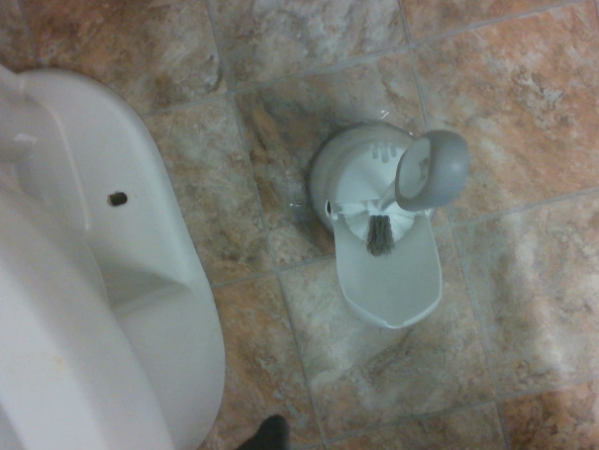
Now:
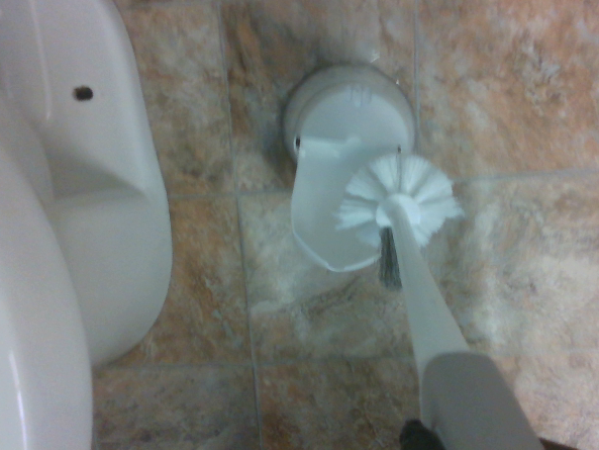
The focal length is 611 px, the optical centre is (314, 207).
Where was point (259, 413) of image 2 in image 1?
out of view
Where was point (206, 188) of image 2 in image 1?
[246, 270]
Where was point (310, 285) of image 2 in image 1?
[365, 347]
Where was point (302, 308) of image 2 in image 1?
[362, 372]
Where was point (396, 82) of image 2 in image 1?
[409, 133]
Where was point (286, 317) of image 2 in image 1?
[347, 384]
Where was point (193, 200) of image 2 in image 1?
[236, 284]
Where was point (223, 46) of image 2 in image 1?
[242, 132]
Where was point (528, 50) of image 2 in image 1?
[528, 81]
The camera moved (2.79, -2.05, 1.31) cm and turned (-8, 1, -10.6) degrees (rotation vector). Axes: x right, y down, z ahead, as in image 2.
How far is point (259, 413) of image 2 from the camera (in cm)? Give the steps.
Same point in image 1: out of view, so can't triangulate
Depth by eye ≈ 70.3 cm
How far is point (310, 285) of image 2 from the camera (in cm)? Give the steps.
Same point in image 1: (365, 347)
Lens distortion: small
With the camera's turn undone = (365, 347) rotated by (8, -1, 10.6) degrees = (335, 266)
Shift in x = 335 − 310 = 25 px
Pixels from centre = 335 − 314 = 21 px
Depth = (focal length × move right − pixels from centre × move ahead) / shift = (611 × 2.79 − 21 × 1.31) / 25 = (1704.69 − 27.51) / 25 = 1677.18 / 25 = 67.1 cm
